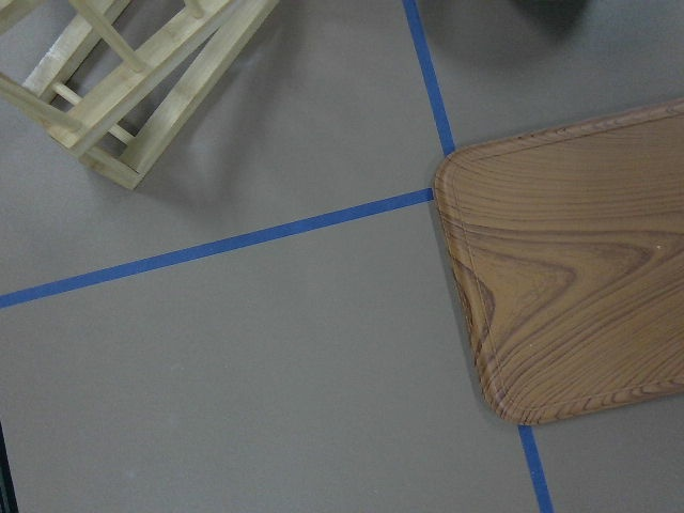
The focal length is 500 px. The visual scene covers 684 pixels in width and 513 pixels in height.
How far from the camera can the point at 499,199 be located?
0.381 meters

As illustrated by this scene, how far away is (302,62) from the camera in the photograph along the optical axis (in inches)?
16.03

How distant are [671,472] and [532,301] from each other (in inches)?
6.51

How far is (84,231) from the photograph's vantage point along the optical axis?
0.403 metres

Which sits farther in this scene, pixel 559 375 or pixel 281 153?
pixel 281 153

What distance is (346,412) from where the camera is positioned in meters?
0.384

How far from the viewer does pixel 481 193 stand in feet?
1.252

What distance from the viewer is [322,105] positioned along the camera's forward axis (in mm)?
404

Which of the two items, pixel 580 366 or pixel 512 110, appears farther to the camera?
pixel 512 110

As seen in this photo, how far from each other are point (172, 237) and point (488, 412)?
28.3cm

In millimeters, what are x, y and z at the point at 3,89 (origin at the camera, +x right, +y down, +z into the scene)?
(-170, -85, 248)

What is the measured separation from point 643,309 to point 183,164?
14.73 inches

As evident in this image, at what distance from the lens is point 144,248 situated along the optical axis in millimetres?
400

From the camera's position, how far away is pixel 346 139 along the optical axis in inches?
15.78

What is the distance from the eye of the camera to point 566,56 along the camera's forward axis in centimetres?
39.9

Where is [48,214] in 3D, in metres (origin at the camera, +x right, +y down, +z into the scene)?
(-0.240, -0.037, 0.405)

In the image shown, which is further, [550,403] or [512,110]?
[512,110]

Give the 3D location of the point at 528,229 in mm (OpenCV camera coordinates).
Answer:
(141, -23, 378)

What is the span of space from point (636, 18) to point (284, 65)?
287mm

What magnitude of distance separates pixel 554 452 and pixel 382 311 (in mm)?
167

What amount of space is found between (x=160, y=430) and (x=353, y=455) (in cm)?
15.1
